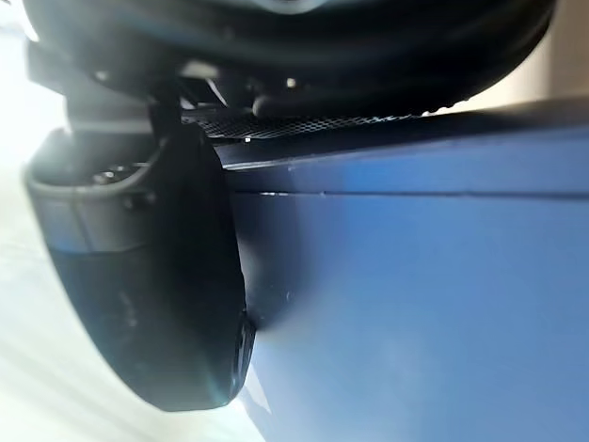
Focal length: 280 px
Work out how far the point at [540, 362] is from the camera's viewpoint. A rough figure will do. 2 in
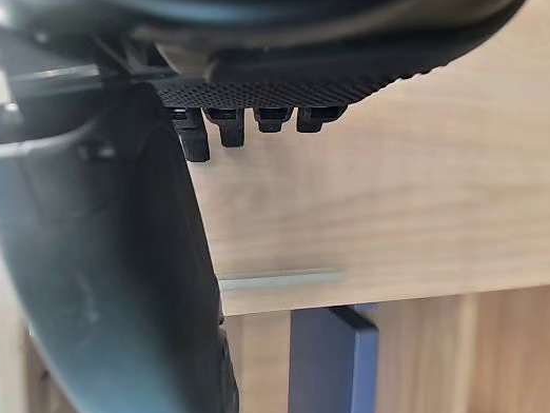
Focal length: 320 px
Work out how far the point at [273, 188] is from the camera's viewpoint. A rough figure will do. 9 in
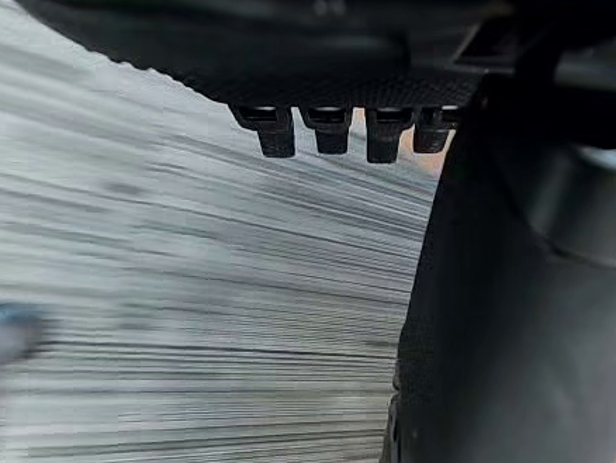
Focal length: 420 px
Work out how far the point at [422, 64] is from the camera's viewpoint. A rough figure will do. 2 in
